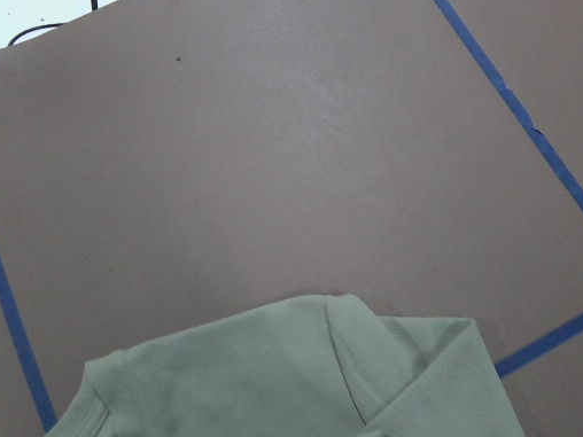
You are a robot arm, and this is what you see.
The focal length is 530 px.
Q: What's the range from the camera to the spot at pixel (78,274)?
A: Approx. 39.0 cm
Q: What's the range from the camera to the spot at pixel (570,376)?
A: Approx. 33.7 cm
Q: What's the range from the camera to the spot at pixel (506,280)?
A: Approx. 36.0 cm
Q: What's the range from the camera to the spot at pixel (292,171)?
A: Approx. 39.9 cm
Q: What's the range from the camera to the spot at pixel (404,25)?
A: Approx. 42.7 cm
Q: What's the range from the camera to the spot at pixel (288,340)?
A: Approx. 35.7 cm
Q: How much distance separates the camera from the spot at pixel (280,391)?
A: Approx. 34.8 cm
